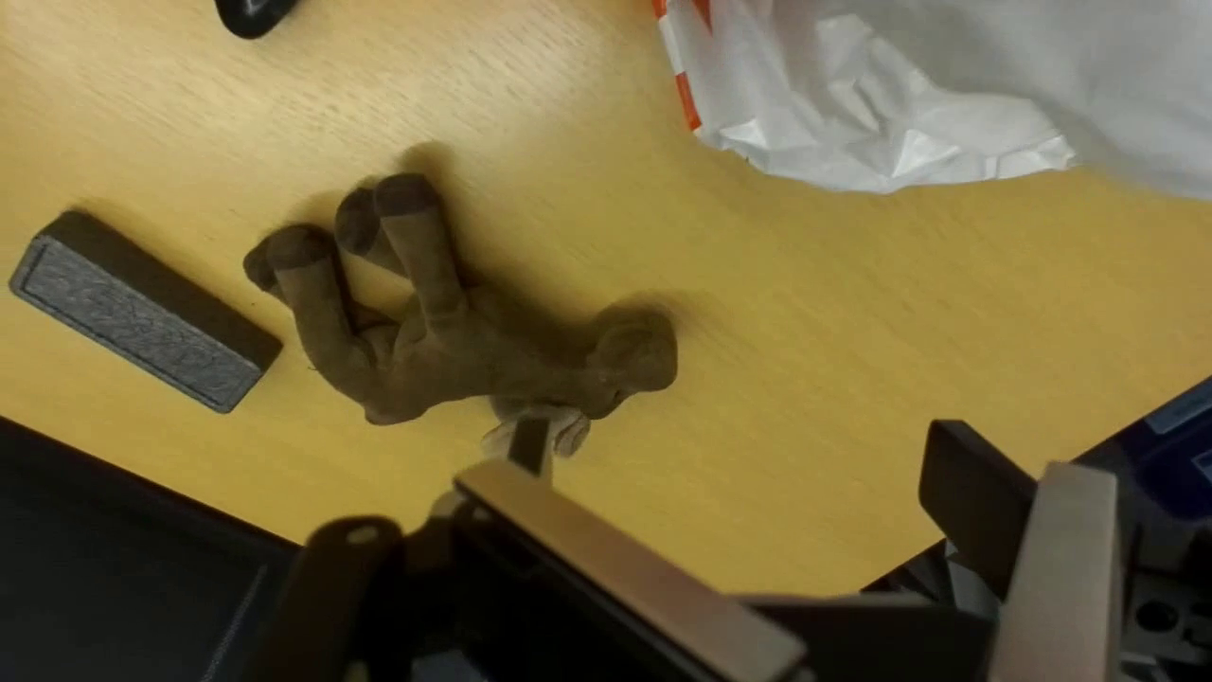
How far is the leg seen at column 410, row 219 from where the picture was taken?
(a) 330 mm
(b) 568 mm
a
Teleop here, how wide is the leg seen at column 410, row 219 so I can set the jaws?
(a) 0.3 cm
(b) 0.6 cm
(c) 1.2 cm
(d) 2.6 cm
d
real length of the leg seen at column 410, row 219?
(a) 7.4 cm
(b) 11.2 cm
a
